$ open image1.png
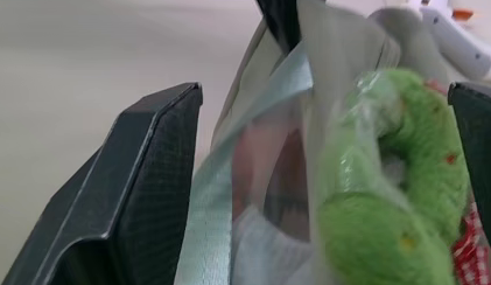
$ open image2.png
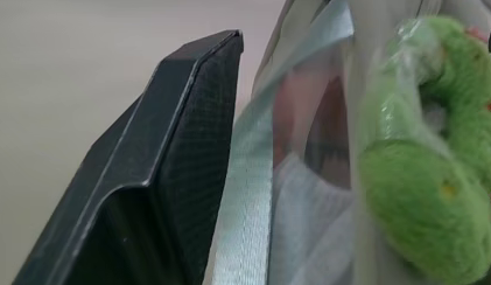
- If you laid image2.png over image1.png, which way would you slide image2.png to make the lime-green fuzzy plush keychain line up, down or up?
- Down.
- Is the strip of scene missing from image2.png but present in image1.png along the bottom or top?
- Top.
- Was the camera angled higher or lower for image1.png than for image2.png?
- Higher.
